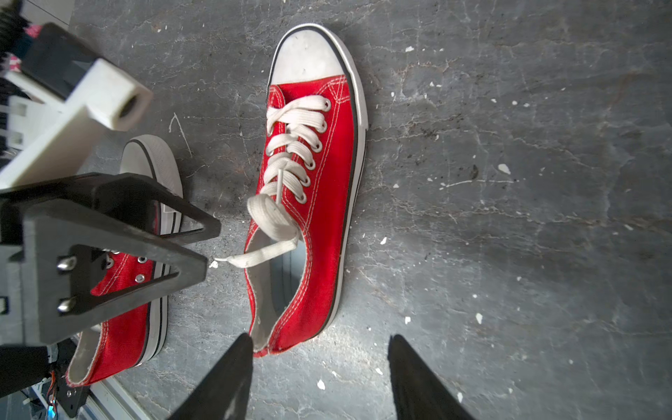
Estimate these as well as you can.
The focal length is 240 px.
Q: I'd like to know which is nearer the camera: point (588, 307) or point (91, 319).
A: That would be point (91, 319).
Q: depth of point (457, 57)
A: Somewhere near 7.6 inches.
Q: what depth is point (304, 39) at
A: Roughly 7.5 inches from the viewpoint.
Q: Relative to the camera, is point (226, 324) nearer than point (592, 203)?
A: No.
Q: depth of point (525, 80)
A: The camera is 6.9 inches from point (525, 80).
